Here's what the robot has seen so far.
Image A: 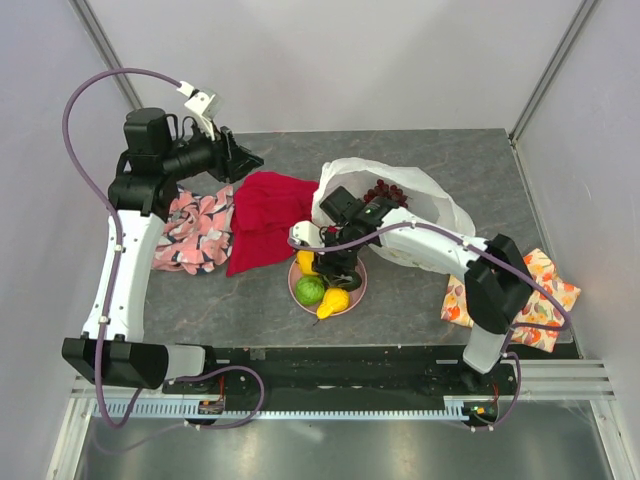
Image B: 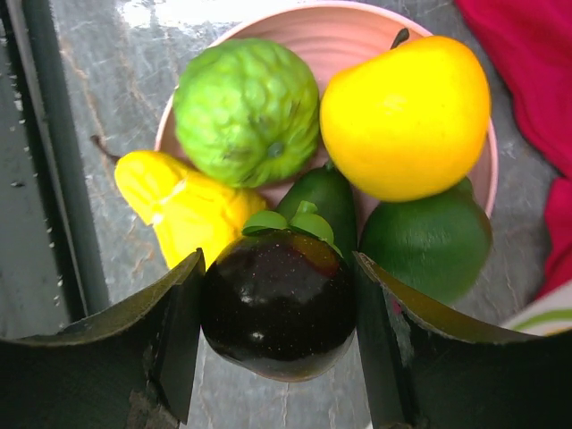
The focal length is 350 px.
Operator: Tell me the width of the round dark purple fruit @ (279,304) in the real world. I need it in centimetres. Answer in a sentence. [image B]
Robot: It measures about 5.8 centimeters.
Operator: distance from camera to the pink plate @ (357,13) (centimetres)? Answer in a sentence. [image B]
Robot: Its depth is about 17.6 centimeters.
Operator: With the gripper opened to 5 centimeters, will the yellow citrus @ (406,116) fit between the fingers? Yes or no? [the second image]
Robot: no
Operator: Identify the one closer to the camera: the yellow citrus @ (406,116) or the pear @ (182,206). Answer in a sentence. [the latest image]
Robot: The yellow citrus sits closer.
